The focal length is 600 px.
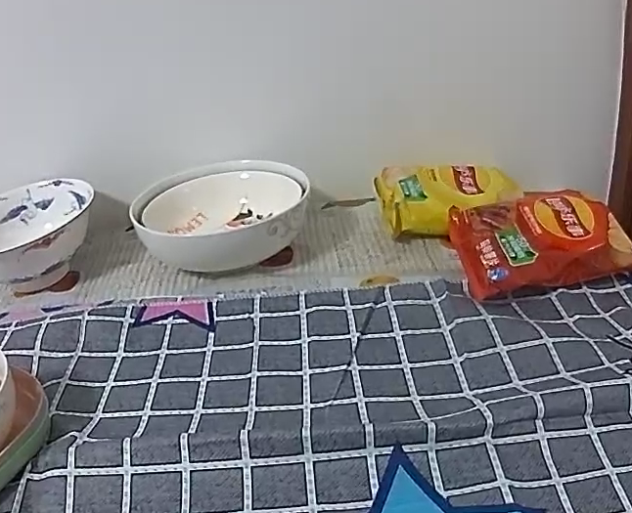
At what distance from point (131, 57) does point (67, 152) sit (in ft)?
0.482

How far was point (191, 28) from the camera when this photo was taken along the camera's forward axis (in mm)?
660

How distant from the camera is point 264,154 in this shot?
0.742 metres

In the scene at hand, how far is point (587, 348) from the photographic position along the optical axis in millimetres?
481

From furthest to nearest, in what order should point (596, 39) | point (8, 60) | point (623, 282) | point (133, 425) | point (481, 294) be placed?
point (596, 39)
point (8, 60)
point (623, 282)
point (481, 294)
point (133, 425)

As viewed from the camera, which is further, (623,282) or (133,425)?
(623,282)

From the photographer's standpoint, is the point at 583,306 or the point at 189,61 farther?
the point at 189,61

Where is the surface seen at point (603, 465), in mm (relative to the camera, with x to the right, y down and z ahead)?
(207, 138, 375)

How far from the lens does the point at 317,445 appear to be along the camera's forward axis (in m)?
0.395

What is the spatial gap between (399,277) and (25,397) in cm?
35.9

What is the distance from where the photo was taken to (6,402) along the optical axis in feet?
1.272

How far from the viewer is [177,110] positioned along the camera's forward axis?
2.312 feet

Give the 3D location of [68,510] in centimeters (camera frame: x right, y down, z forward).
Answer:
(-17.4, 17.2, 36.8)

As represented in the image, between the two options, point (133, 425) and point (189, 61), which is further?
point (189, 61)

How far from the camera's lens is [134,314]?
55.7cm

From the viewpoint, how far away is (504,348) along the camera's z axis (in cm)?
48.8

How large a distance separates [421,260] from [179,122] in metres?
0.331

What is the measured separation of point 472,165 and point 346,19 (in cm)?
22.5

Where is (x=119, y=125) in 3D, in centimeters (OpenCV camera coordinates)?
(-23.5, -16.8, 70.3)

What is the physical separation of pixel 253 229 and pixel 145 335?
14.4 centimetres

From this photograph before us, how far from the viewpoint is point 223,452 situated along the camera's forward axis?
39.6 cm

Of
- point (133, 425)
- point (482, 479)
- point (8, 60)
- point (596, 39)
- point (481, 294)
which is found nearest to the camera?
point (482, 479)

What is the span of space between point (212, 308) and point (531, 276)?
29.9 centimetres
